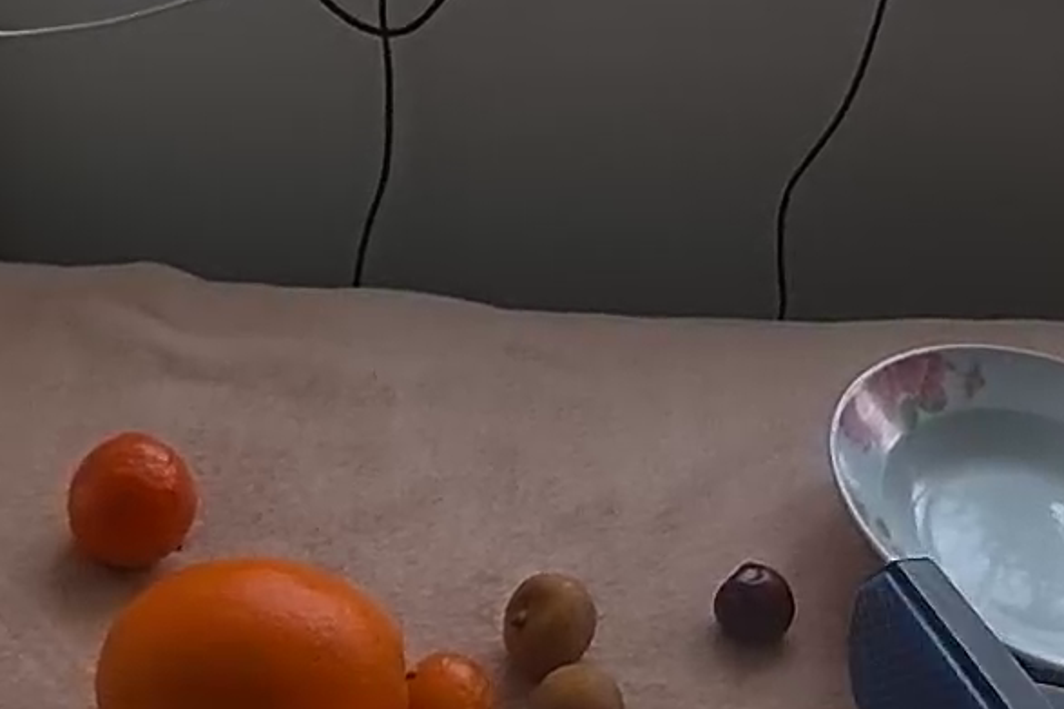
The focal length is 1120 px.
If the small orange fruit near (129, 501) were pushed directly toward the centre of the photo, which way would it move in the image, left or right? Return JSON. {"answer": "right"}
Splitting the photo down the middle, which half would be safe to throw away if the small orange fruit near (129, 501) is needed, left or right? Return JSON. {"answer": "right"}
